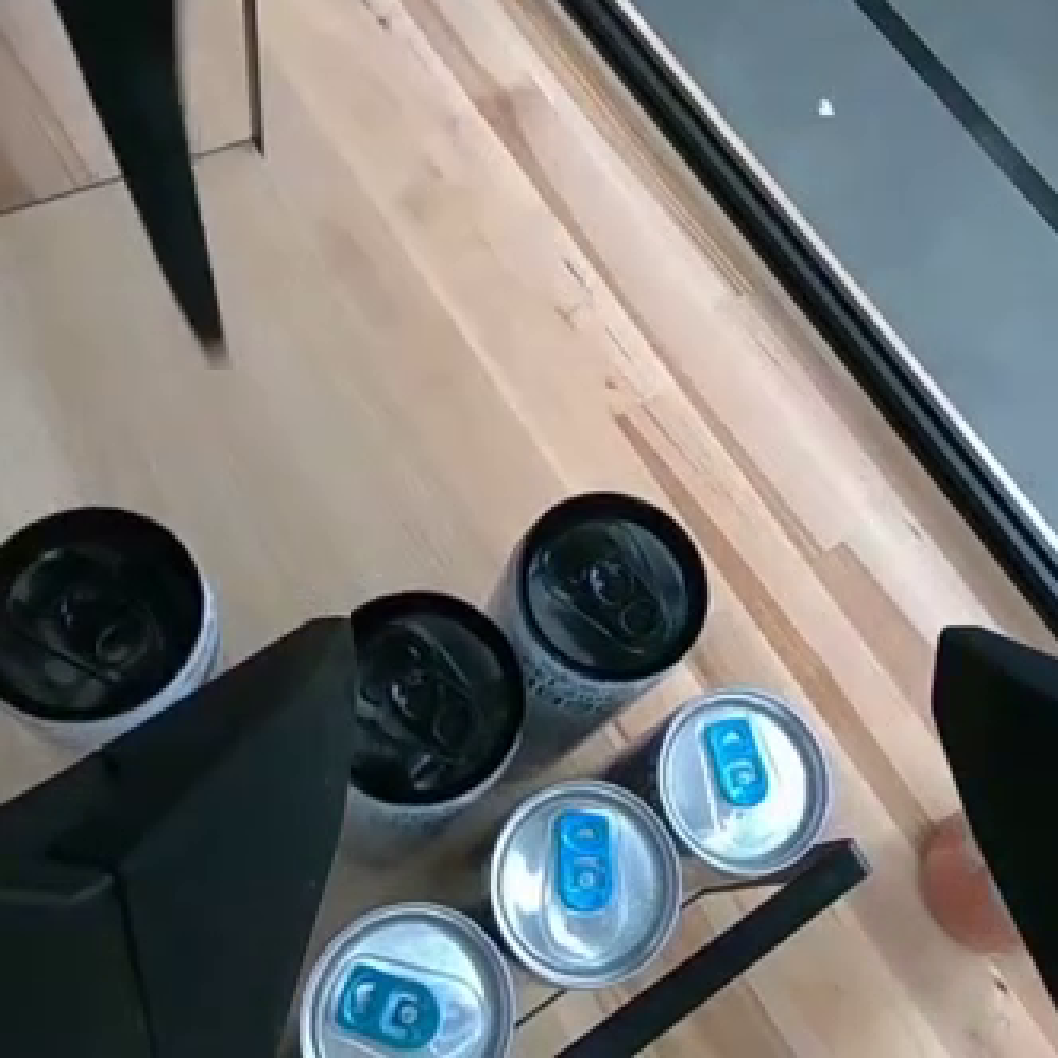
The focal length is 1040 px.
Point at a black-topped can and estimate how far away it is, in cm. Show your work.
Pixel: (600, 600)
Opposite edges: (518, 546), (636, 697)
Size in pixels = √((636 - 518)² + (697 - 546)²) = 192 px
Actual size ≈ 5.1 cm
Distance from the camera = focal length · actual size / size in pixels = 1040 · 5.1 / 192 = 27.6 cm
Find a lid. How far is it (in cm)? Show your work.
Pixel: (587, 877)
Opposite edges: (570, 785), (599, 987)
Size in pixels = √((599 - 570)² + (987 - 785)²) = 204 px
Actual size ≈ 5.0 cm
Distance from the camera = focal length · actual size / size in pixels = 1040 · 5.0 / 204 = 25.5 cm
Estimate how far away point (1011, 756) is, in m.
0.091
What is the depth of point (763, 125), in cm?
188.0
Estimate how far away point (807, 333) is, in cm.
58.9
